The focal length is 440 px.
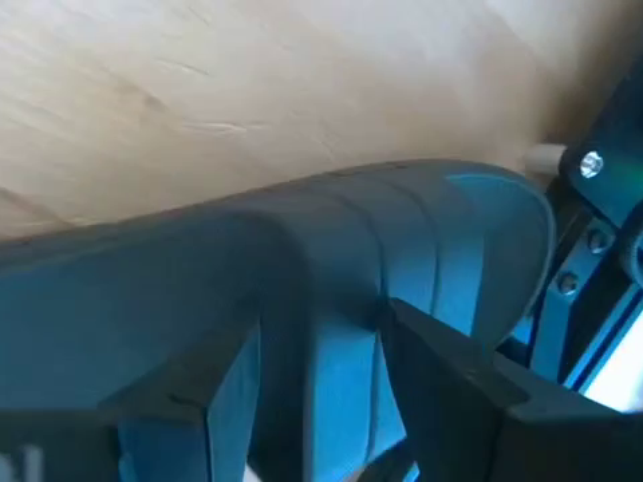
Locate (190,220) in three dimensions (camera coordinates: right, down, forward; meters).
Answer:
(-0.038, -0.006, 0.124)

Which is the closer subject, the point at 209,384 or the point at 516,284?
the point at 209,384

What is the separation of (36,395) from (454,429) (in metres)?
0.117

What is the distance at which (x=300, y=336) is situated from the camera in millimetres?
106

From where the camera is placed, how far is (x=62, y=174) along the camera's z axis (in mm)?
133

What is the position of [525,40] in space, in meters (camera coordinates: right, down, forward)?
(0.083, -0.081, 0.183)

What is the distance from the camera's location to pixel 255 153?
0.156 m

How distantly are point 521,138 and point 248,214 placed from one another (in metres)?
0.140

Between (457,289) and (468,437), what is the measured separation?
0.075 m

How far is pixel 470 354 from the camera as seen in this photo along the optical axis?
7.4 cm

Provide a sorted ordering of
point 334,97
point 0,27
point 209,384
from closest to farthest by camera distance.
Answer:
point 209,384
point 0,27
point 334,97

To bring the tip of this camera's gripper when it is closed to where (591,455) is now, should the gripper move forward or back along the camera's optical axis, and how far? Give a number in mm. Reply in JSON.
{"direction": "back", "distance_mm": 65}

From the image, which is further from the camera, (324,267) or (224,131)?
(224,131)

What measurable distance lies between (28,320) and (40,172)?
47mm

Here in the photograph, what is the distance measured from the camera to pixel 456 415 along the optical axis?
7.0 cm

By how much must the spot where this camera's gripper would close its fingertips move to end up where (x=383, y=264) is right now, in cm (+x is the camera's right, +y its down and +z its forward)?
(1.4, -1.3, 0.7)

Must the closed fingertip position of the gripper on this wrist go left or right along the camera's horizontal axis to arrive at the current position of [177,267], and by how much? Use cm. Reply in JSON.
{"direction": "left", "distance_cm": 4.3}

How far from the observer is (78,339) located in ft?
0.398

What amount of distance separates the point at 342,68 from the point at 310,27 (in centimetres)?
1.8

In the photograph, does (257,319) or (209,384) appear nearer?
(209,384)

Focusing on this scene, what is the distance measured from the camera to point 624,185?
0.598 ft

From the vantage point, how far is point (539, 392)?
0.062m

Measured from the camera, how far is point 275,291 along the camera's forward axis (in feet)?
0.363

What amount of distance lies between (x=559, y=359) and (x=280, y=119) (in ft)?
0.529

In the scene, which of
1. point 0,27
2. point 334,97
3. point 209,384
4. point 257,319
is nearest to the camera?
point 209,384

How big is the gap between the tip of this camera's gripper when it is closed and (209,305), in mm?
35

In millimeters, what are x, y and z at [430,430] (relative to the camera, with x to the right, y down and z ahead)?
(19, 34, 79)
